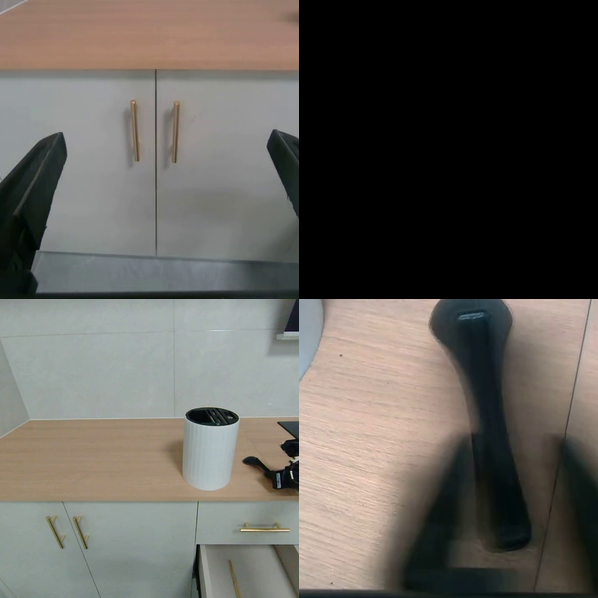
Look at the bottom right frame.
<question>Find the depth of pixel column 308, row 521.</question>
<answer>By my estimate, pixel column 308, row 521 is 5.6 in from the camera.</answer>
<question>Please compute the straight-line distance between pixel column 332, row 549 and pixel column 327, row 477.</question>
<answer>Measured in 3D, the distance from pixel column 332, row 549 to pixel column 327, row 477 is 1.3 in.</answer>
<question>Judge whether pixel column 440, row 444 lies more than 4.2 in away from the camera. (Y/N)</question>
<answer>Y</answer>
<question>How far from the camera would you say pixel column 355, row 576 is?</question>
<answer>The camera is separated from pixel column 355, row 576 by 5.2 in.</answer>
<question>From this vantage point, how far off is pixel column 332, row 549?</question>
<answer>Pixel column 332, row 549 has a depth from the camera of 5.4 in.</answer>
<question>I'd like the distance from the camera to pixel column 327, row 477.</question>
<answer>Looking through the camera, pixel column 327, row 477 is about 5.7 in away.</answer>
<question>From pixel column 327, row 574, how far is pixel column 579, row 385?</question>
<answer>The vector from pixel column 327, row 574 to pixel column 579, row 385 has a length of 6.2 in.</answer>
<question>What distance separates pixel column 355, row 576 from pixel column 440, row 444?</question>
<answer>The distance separating pixel column 355, row 576 and pixel column 440, row 444 is roughly 2.8 in.</answer>
